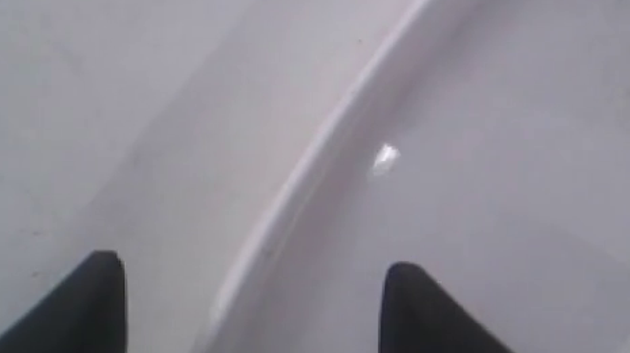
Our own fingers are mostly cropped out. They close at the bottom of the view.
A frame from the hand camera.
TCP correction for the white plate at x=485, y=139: 6.9 cm right, 0.6 cm up
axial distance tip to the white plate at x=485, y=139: 9.5 cm
